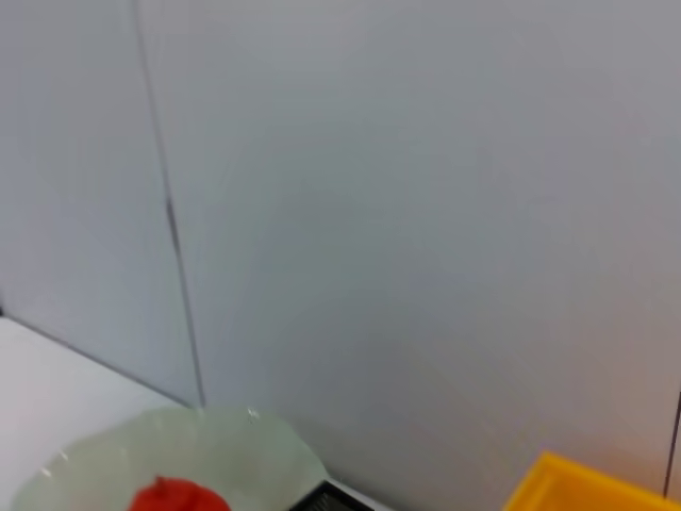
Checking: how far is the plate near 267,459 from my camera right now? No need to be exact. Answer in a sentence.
From the lens, the plate near 267,459 is about 50 centimeters away.
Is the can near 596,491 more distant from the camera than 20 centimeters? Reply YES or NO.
YES
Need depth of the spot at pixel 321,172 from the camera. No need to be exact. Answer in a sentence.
The scene depth at the spot at pixel 321,172 is 43 centimeters.
